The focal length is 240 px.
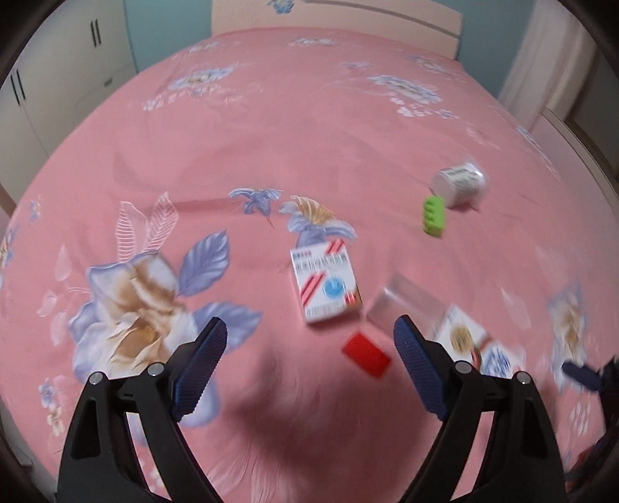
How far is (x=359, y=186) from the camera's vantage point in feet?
0.908

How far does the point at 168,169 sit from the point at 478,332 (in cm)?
40.6

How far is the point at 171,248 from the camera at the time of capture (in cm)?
21.3

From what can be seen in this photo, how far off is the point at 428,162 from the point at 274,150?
238 mm

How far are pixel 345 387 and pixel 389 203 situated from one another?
206 millimetres

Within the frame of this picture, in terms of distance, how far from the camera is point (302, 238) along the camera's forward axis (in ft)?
0.750

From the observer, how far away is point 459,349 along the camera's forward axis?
15.8 cm

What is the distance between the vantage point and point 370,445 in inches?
5.61

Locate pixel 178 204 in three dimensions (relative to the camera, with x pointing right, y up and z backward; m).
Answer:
(-0.153, 0.060, -0.234)

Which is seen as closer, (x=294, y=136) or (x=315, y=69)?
(x=294, y=136)

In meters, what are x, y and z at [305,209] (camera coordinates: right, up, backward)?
(-0.007, 0.049, -0.239)

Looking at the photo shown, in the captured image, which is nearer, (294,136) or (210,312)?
(210,312)

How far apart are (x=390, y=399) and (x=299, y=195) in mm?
224

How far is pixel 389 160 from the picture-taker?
31.3 centimetres

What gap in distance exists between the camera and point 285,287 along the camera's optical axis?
0.207m

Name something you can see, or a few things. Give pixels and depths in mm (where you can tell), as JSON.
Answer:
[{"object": "red block", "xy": [365, 355], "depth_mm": 175}, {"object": "milk carton", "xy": [476, 341], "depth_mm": 161}, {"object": "pink flowered bed", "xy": [310, 127], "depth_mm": 336}, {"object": "clear plastic bottle", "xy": [406, 305]}]

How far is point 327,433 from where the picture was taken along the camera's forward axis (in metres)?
0.149
